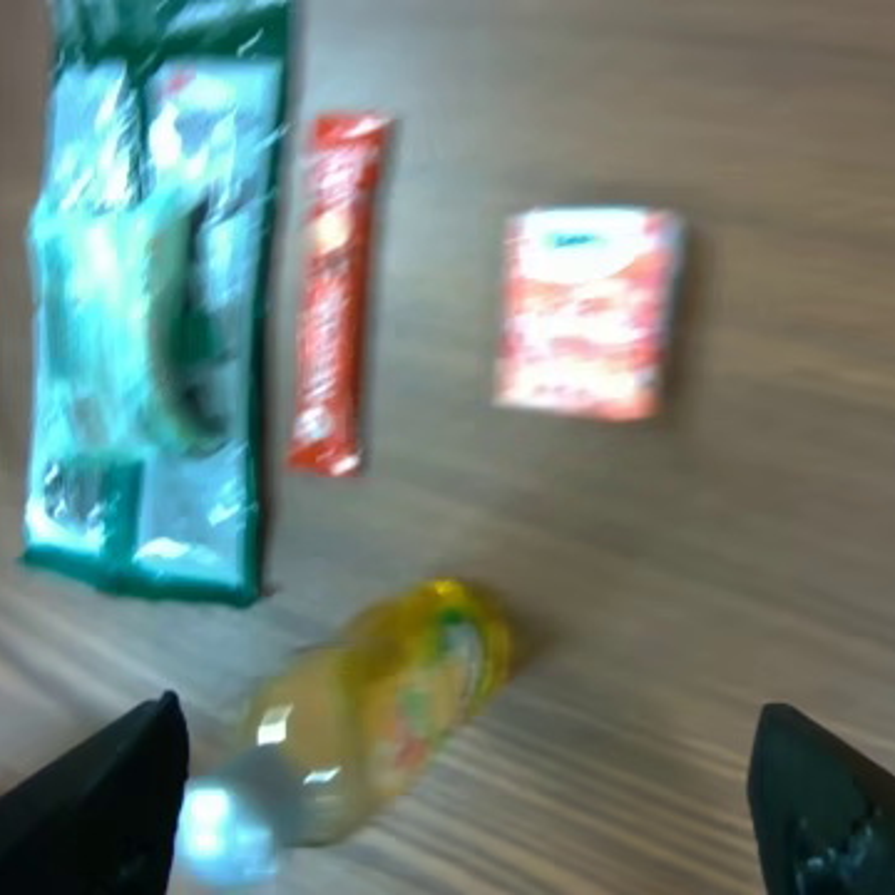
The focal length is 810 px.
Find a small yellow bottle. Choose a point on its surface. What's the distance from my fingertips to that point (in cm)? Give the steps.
Where the fingertips would meet: pixel (465, 741), depth ≈ 9.5 cm
Small yellow bottle: pixel (356, 712), depth ≈ 24.3 cm
Ahead = object depth - fingertip depth = 24.3 - 9.5 = 14.8 cm
Right of the fingertips ≈ -3.3 cm
Down from the fingertips ≈ 4.6 cm
Straight-line distance = √(ahead² + right² + down²) = √(14.8² + (-3.3)² + 4.6²) = 15.8 cm
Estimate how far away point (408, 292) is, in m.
0.348
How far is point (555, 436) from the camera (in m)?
0.330
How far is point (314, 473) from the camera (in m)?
0.374
